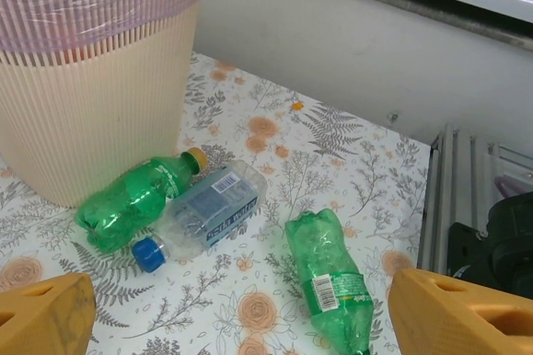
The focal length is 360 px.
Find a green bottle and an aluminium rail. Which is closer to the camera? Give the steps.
Green bottle: at (133, 202), depth ≈ 37.0 cm
Aluminium rail: at (459, 200), depth ≈ 51.5 cm
Comparison: 37.0 < 51.5
Closer: green bottle
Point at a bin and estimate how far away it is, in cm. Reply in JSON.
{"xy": [82, 90], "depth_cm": 29.8}
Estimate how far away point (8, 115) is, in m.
0.31
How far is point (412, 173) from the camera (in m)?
0.54
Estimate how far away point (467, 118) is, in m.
0.68
